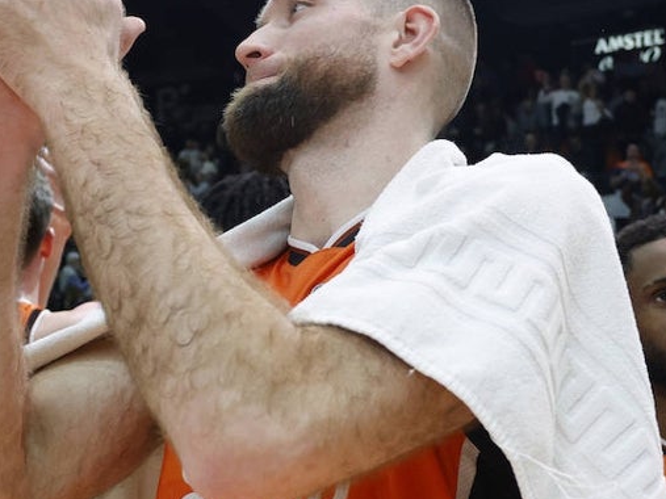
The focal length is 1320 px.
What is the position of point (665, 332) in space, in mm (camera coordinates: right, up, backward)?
(653, -167, -2655)

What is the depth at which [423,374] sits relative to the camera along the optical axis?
1.26 meters

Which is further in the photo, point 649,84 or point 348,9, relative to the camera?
point 649,84

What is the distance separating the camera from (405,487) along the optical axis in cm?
149

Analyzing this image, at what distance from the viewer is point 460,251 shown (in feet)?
4.43

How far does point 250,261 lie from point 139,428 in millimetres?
295

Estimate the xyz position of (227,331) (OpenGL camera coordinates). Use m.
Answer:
(-0.10, -0.08, -1.24)

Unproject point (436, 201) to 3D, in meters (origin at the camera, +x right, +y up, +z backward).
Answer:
(0.11, 0.05, -1.42)

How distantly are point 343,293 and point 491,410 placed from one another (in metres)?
0.19

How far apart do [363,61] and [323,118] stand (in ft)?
0.32

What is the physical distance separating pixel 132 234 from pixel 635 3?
53.9 feet

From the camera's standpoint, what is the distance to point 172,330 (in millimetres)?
1249

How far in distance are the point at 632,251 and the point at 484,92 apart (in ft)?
44.8

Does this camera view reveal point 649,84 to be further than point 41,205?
Yes

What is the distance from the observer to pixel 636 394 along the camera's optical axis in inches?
55.4

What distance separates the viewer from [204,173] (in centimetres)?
1573

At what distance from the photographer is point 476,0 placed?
1709 centimetres

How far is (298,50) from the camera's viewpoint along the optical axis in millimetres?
1797

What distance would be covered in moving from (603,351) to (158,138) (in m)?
0.52

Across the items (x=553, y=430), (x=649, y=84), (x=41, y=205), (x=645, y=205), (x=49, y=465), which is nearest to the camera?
(x=553, y=430)

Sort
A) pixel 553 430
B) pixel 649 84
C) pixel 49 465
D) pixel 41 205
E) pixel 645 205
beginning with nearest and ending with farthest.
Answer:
pixel 553 430 < pixel 49 465 < pixel 41 205 < pixel 645 205 < pixel 649 84

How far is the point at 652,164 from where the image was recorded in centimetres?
1351
